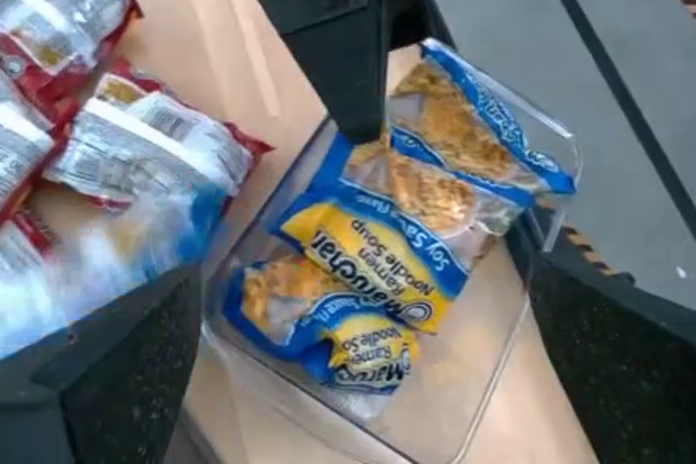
Suppose someone rolled the red Maruchan packet near (x=13, y=3) directly at the blue-and-yellow noodle packet near (x=294, y=310). Would it head toward the right or left of the photo? -> right
Should the camera pan left to bring the red Maruchan packet near (x=13, y=3) to the centre of the shot? -> yes
